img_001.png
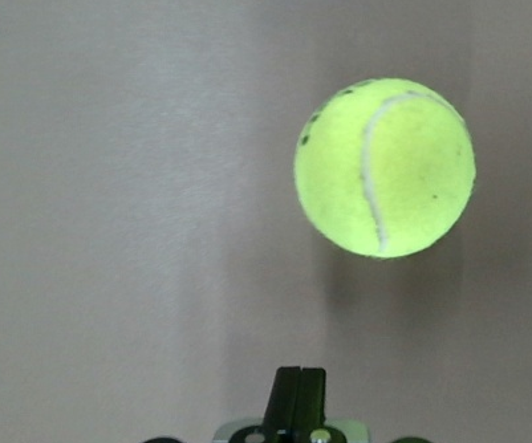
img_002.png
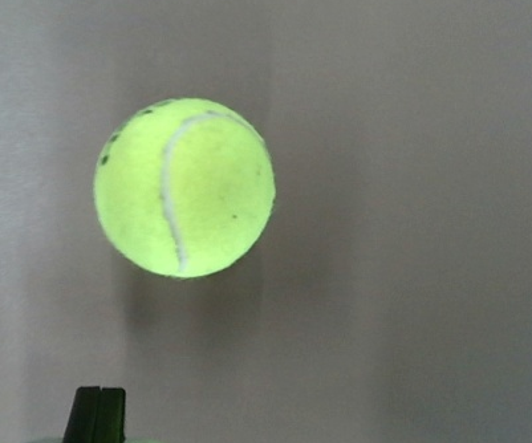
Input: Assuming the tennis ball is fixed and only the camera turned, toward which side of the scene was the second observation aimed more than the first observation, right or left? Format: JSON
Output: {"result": "right"}
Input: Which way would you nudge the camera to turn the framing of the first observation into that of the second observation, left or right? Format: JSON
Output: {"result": "right"}
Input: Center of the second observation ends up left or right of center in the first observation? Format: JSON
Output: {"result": "right"}
